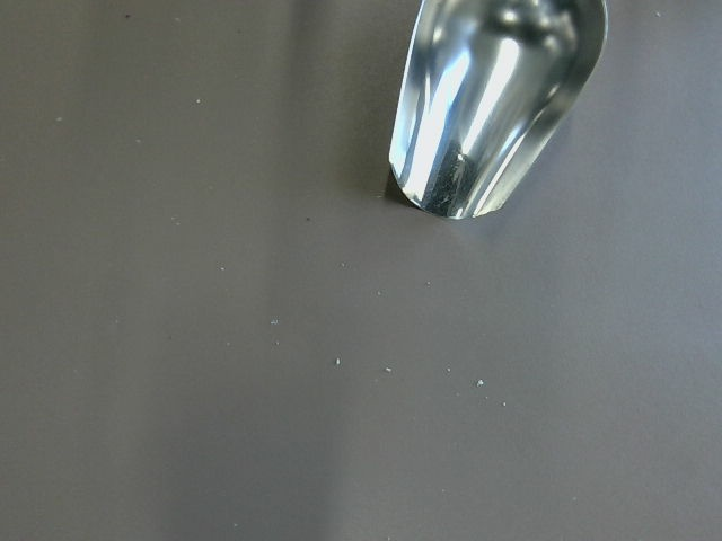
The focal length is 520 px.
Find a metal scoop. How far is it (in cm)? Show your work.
Location: (498, 68)
Edge pixels: (403, 84), (562, 116)
Apparent size = sqrt((562 - 403)^2 + (116 - 84)^2) = 162 px
Real size: about 8.9 cm
Depth = focal length * real size / apparent size = 520 * 8.9 / 162 = 28.6 cm
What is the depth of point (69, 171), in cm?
30.8
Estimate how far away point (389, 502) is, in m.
0.291
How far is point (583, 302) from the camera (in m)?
0.300
